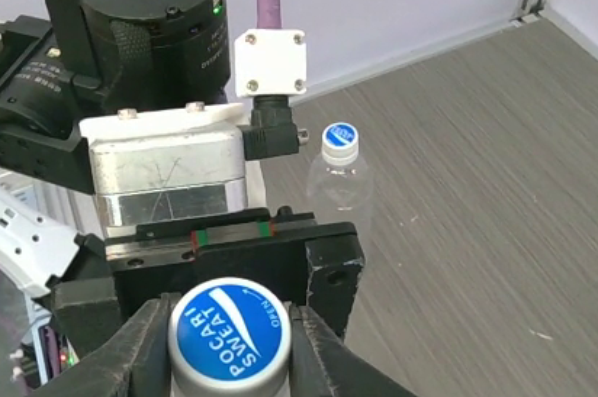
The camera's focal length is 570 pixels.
Operator: In a frame centered on the labelled bottle near (340, 181) with image x pointing right, is the x coordinate of the cap near (231, 326) positive or negative?
Robot: negative
Operator: By the rule that equal-sized things look smaller with distance, which of two equal-sized objects at these positions would seem smallest, the cap near (231, 326) or the labelled bottle near (340, 181)?
Robot: the labelled bottle
Operator: With view-space z negative in front of the camera, would the cap near (231, 326) or the labelled bottle near (340, 181) have a z of greater magnitude? Answer the cap near (231, 326) or the labelled bottle near (340, 181).
Robot: the labelled bottle
Operator: Measuring in pixels up from the bottom edge of the photo, is the cap near (231, 326) at a greater height than the labelled bottle near (340, 181)?
Robot: no
Operator: If a wipe transition reveals the image starting from the left edge, is the gripper revealed after or before the labelled bottle near (340, 181)?
Robot: before
